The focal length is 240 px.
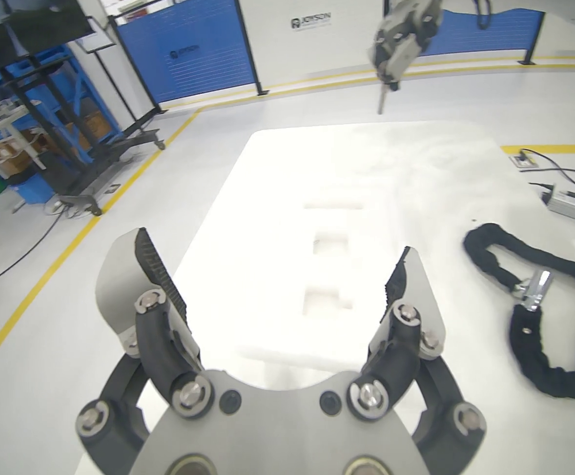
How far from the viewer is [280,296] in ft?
0.95

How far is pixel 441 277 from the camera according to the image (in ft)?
1.01

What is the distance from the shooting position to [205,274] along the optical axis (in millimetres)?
367

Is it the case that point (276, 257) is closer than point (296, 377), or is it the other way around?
point (296, 377)

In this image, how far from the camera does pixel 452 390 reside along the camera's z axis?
68 mm

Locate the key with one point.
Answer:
(382, 100)

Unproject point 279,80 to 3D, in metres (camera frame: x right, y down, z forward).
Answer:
(-0.092, -1.920, 2.805)

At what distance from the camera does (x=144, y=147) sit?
2.50m

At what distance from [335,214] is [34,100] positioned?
102.55 inches

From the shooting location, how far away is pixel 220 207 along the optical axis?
475 millimetres

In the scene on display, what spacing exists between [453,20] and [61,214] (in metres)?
4.06

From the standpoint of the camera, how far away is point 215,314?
317 mm

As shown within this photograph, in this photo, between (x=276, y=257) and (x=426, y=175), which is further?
(x=426, y=175)

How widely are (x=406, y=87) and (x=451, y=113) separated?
71.2 cm

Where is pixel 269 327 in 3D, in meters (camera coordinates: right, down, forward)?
(-0.021, 0.103, 0.267)

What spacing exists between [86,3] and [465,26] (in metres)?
3.90

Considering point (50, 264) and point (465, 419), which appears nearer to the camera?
point (465, 419)

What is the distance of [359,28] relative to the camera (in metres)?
2.31
